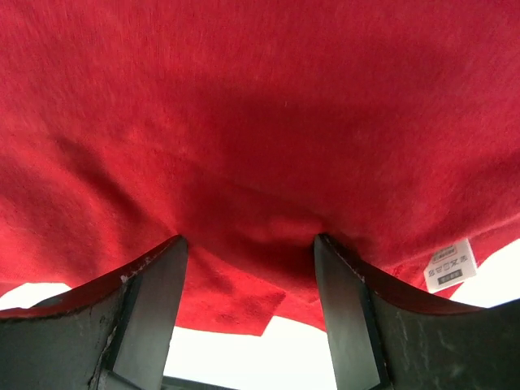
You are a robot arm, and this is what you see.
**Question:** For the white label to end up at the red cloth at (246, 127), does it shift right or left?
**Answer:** Left

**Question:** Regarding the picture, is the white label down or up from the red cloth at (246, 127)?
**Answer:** Down

